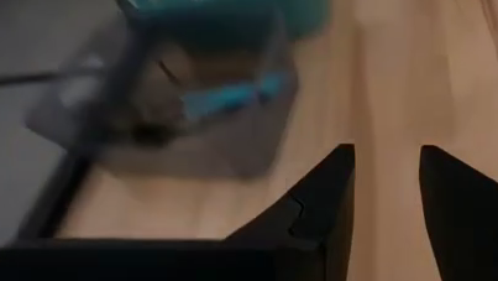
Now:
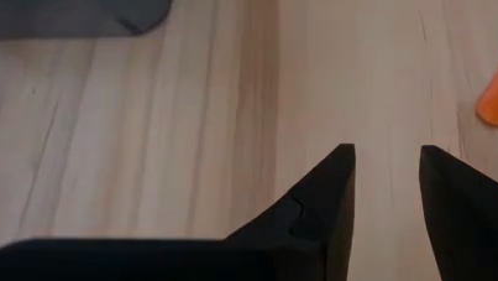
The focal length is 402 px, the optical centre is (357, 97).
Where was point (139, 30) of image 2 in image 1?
[248, 175]
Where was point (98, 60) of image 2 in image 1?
[210, 202]
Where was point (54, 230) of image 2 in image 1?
out of view
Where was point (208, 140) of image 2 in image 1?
out of view
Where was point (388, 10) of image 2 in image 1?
hidden
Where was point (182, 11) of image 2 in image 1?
[287, 163]
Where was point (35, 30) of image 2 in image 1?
[162, 171]
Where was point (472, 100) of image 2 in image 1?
out of view
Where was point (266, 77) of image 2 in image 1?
[363, 233]
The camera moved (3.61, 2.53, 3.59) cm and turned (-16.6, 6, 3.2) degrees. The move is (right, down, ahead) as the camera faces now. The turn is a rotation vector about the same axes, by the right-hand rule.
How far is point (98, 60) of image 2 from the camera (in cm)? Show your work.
Match in image 1: (210, 202)
Lens distortion: small
Corrected for the turn = (210, 202) rotated by (16.6, -6, -3.2) degrees = (169, 94)
Disparity in x = 169 - 98 = 71 px
Pixels from centre = 169 - 357 = -188 px
Depth = (focal length * move right - pixels from centre * move ahead) / disparity = (402 * 3.61 - (-188) * 3.59) / 71 = (1451.22 - (-674.92)) / 71 = 2126.14 / 71 = 29.9 cm
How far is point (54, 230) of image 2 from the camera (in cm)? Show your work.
Match in image 1: out of view, so can't triangulate
Estimated depth: about 24.5 cm
